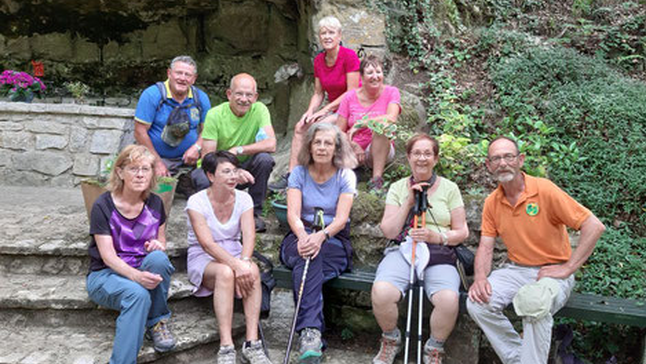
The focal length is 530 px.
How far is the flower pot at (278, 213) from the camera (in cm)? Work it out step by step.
Opposite edges: (280, 201), (282, 229)
True span ≈ 19.7 cm
Span in pixels = √((282 - 280)² + (229 - 201)²) = 28 px
Depth = focal length × true span / span in pixels = 530 × 19.7 / 28 = 372.9 cm
